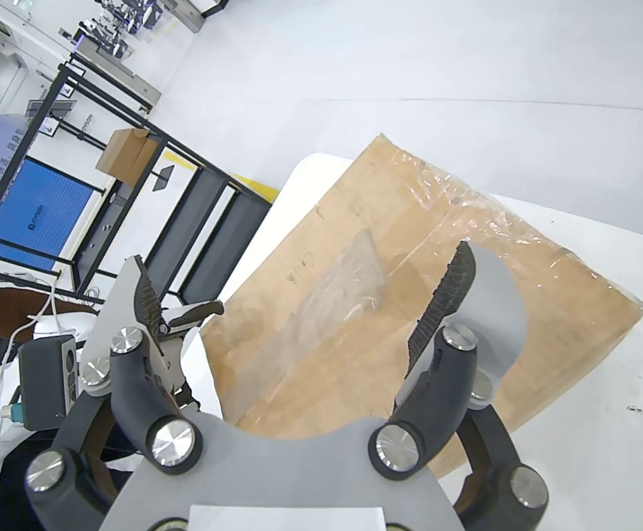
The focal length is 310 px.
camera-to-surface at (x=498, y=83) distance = 1046mm
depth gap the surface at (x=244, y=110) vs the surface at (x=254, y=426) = 1824mm
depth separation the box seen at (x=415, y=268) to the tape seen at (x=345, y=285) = 38mm
